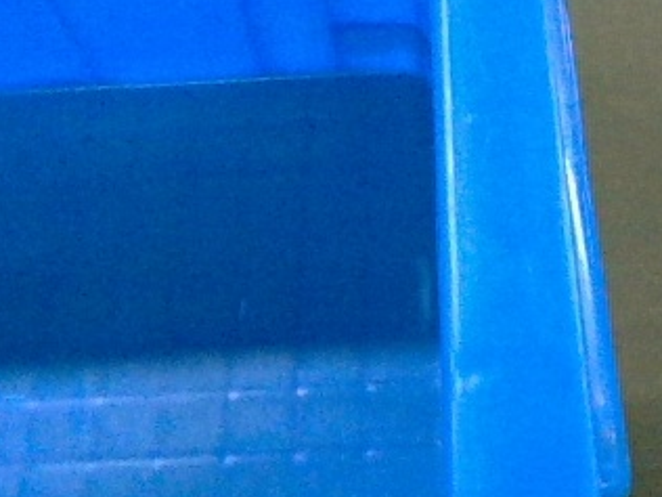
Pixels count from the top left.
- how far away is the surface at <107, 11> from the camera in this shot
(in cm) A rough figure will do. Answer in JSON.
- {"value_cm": 31}
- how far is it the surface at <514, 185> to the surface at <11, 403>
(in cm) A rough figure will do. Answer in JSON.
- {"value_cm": 23}
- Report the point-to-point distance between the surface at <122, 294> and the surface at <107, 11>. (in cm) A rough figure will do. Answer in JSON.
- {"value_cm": 10}
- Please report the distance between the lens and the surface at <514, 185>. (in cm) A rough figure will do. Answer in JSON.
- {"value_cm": 10}
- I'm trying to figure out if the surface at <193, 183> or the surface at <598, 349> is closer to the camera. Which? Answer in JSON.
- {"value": "surface at <598, 349>"}
